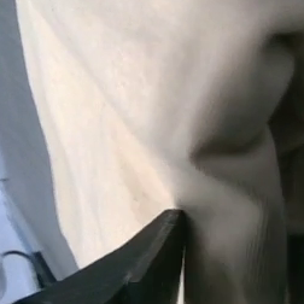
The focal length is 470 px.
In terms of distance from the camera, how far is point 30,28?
0.248 meters

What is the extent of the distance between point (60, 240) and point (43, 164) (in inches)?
3.26

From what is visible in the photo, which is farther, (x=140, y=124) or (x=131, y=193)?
(x=131, y=193)

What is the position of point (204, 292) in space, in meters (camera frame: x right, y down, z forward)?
(0.014, 0.037, 0.124)

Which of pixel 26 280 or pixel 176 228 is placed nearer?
pixel 176 228

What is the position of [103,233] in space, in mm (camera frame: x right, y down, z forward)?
(-22, 38, 228)

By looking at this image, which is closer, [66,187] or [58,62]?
[58,62]

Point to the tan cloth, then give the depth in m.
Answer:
[233, 239], 0.109 m

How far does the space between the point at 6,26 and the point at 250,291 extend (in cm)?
41.3

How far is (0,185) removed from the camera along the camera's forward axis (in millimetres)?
848

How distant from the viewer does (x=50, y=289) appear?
0.286ft

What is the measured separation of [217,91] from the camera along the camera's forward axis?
0.317 feet

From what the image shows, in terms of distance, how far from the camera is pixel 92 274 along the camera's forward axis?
0.095m

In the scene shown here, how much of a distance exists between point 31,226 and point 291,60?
605mm

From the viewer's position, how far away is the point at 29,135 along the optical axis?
20.01 inches

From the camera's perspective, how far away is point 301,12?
86 mm

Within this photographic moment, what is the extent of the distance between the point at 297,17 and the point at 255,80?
0.048ft

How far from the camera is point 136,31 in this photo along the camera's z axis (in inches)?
4.93
